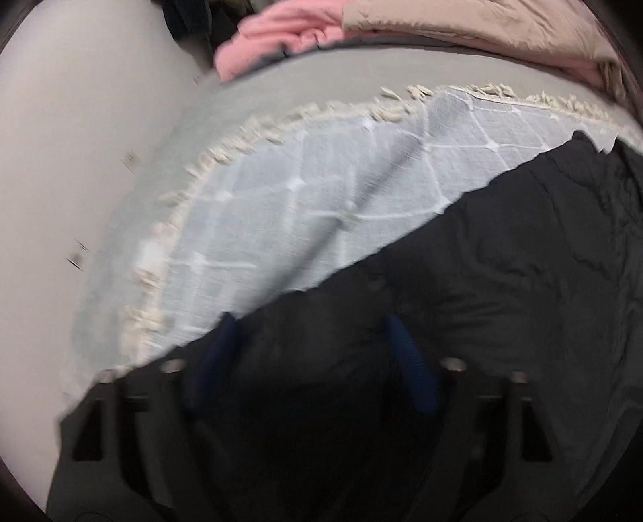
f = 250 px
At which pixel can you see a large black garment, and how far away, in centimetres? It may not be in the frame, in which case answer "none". (502, 289), 10.1 centimetres
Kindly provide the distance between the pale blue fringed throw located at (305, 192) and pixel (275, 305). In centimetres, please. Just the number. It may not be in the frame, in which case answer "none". 8.4
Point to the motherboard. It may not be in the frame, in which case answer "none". none
